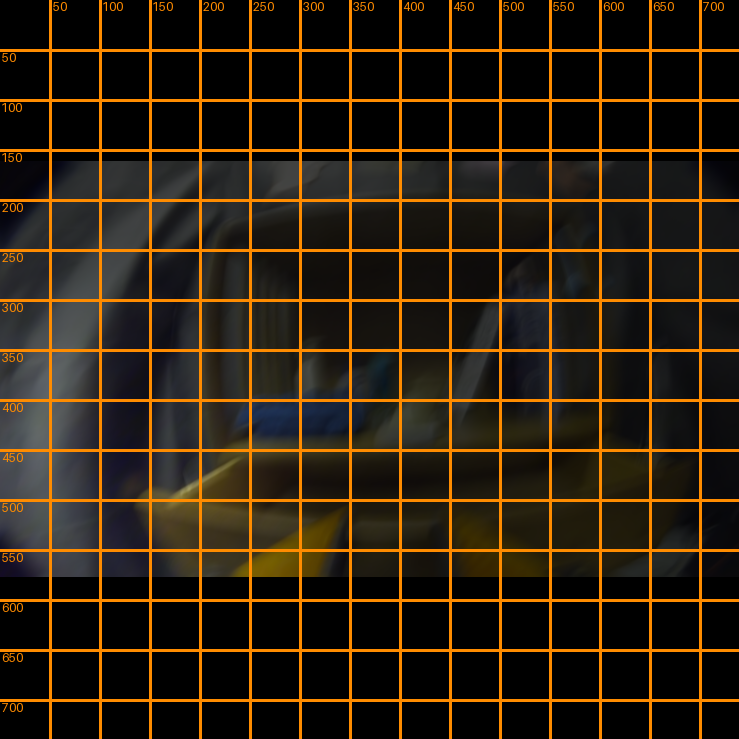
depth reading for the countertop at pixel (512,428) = 354 mm.
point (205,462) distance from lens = 695 mm.
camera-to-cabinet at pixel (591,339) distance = 319 mm.
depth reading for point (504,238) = 447 mm.
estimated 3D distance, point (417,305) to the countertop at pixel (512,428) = 431 mm.
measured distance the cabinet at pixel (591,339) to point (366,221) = 394 mm.
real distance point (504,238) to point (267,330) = 498 mm.
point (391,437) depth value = 318 mm.
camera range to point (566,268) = 678 mm.
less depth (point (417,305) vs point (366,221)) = Point (366,221).
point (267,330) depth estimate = 553 mm.
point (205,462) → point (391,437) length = 662 mm.
